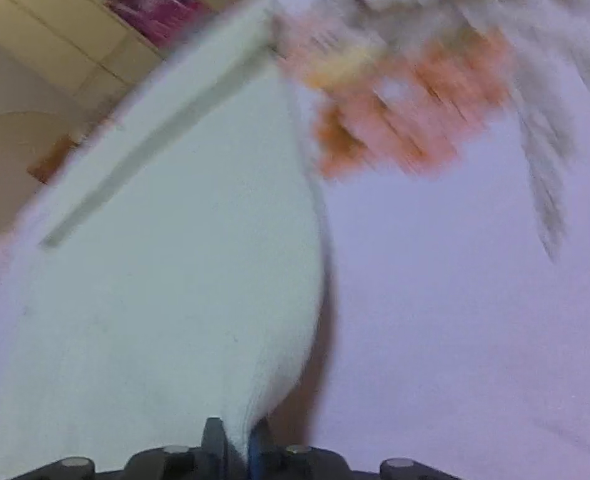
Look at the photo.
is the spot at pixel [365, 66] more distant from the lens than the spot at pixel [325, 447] Yes.
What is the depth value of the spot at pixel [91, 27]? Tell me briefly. Approximately 238.0 centimeters.
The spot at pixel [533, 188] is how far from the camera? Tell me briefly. Around 15.4 centimeters.
